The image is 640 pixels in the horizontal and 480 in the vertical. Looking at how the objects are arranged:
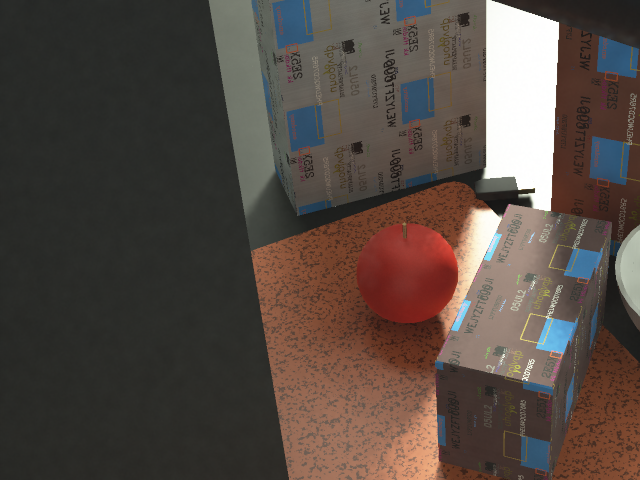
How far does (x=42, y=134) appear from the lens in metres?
0.45

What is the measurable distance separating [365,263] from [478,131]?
0.17 metres

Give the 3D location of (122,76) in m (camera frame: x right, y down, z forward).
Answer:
(-0.075, -0.062, 0.444)

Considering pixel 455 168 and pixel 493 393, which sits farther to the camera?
pixel 455 168

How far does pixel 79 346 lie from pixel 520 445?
0.774ft

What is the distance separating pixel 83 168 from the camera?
0.46 metres

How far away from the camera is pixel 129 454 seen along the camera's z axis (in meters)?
0.57

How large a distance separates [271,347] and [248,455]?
0.14m

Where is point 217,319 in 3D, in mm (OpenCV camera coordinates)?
(-47, 36, 532)

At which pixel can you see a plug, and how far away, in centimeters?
(502, 188), 81.0 centimeters

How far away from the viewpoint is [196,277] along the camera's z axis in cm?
51.3

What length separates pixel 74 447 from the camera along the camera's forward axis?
1.809 ft

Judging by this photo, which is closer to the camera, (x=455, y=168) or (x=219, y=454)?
(x=219, y=454)

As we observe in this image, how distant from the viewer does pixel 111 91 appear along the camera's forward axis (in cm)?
44.6

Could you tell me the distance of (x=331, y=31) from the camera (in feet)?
2.43

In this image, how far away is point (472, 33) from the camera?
774mm

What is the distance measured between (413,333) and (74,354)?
0.26 m

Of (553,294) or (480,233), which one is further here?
(480,233)
